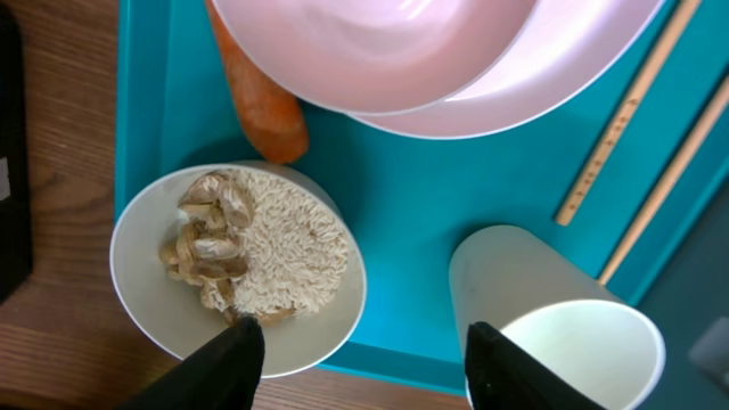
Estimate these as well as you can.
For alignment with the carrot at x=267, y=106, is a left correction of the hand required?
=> Yes.
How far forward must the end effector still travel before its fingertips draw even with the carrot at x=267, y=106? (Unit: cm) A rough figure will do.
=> 9 cm.
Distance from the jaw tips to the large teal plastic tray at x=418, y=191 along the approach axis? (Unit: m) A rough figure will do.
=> 0.12 m.
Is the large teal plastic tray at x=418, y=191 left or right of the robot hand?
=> Right.
